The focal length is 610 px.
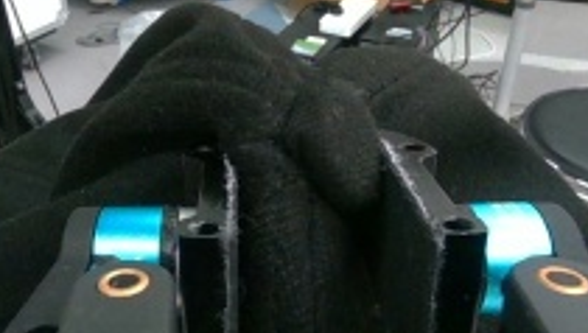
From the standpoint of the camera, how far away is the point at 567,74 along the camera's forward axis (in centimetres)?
221.1

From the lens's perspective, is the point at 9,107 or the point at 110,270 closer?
the point at 110,270

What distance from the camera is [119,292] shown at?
0.066m

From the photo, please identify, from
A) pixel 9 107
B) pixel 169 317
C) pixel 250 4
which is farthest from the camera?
pixel 250 4

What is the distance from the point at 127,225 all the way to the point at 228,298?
0.057ft

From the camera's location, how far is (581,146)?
3.112 feet

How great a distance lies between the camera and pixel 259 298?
0.090 m

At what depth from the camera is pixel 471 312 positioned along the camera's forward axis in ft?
0.261

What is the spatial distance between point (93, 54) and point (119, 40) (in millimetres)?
151

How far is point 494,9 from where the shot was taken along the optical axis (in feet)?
8.786

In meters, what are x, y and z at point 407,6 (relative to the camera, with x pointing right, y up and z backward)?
(0.330, 0.472, -1.818)

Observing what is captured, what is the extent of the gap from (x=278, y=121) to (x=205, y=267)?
3.7 cm

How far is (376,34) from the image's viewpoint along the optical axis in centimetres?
166.2

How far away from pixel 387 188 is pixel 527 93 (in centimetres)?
215.5

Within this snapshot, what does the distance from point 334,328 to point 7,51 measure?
4.619 ft

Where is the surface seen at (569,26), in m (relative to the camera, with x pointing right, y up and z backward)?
(0.699, 0.359, -1.608)

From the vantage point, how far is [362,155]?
10.2 cm

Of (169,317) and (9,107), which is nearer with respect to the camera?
(169,317)

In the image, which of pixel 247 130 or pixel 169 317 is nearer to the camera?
pixel 169 317

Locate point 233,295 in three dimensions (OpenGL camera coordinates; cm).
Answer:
(-0.8, -1.7, -8.1)

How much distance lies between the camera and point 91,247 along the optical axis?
79mm

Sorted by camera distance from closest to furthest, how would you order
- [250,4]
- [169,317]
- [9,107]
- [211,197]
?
[169,317], [211,197], [9,107], [250,4]
